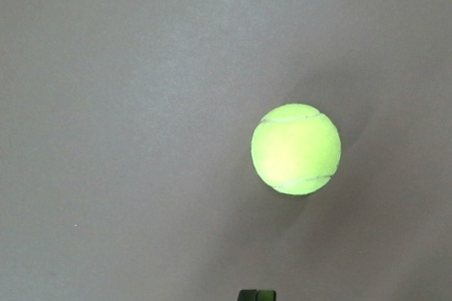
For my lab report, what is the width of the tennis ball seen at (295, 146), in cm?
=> ~6 centimeters.
